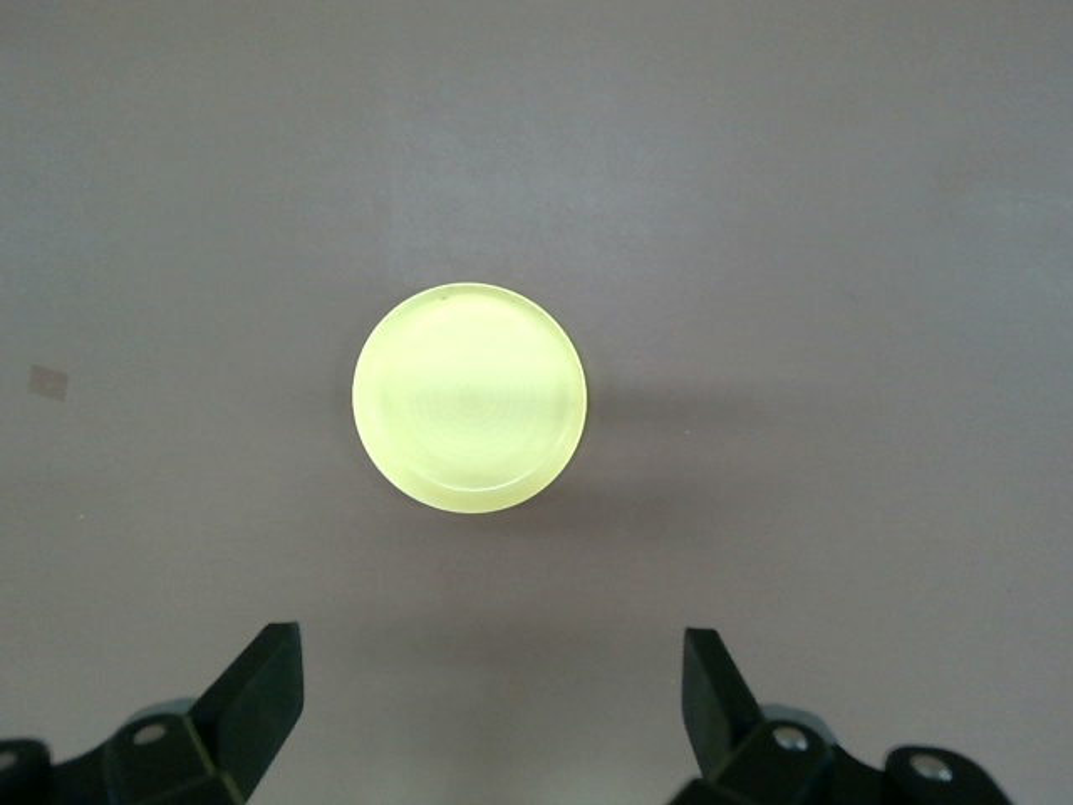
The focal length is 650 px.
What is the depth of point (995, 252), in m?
0.511
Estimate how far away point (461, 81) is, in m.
0.491
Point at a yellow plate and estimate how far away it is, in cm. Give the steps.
Pixel: (466, 376)
Edges: (352, 398), (585, 398)
Apparent size = 585 - 352 = 233 px
Real size: about 18.6 cm
Depth = focal length * real size / apparent size = 650 * 18.6 / 233 = 51.9 cm
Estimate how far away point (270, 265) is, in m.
0.515
